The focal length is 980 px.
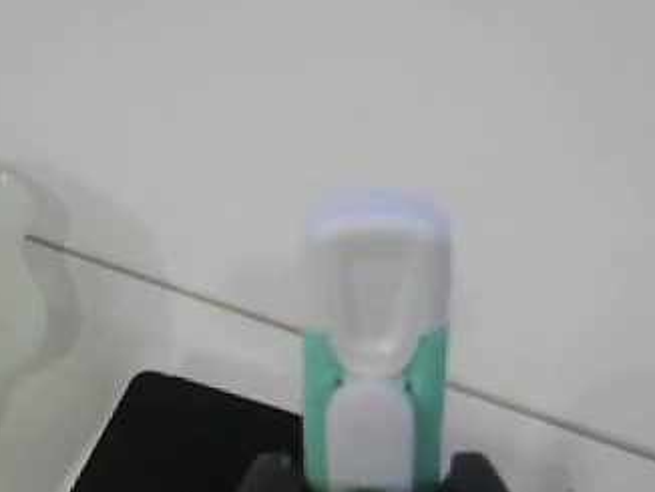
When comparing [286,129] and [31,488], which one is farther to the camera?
[286,129]

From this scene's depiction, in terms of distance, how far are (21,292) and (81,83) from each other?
0.177 meters

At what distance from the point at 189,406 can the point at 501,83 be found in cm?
29.6

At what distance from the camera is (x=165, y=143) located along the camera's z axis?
20.62 inches

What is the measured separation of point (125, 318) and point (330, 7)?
23.3cm

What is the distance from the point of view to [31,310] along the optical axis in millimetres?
405

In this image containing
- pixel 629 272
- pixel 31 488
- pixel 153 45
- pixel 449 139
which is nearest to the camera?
pixel 31 488

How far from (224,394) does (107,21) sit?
0.337 metres

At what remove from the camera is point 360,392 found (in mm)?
102

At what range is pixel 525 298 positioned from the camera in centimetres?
45.0

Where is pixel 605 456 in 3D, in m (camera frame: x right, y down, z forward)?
(0.114, 0.087, 0.399)

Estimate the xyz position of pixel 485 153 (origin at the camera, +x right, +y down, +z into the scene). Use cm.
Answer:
(8.1, -4.8, 50.7)

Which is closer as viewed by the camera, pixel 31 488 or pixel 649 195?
pixel 31 488

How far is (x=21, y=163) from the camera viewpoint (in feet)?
1.711

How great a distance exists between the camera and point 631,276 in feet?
1.487

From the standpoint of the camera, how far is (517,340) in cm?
43.7

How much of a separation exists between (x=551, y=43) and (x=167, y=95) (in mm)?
215

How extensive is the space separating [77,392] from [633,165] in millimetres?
290

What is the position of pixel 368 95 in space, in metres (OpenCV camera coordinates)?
(0.022, -0.082, 0.537)

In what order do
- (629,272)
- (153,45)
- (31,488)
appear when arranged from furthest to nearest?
(153,45) > (629,272) > (31,488)

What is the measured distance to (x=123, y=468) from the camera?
305mm

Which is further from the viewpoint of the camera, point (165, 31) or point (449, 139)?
point (165, 31)

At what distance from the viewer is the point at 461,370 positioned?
0.430 meters
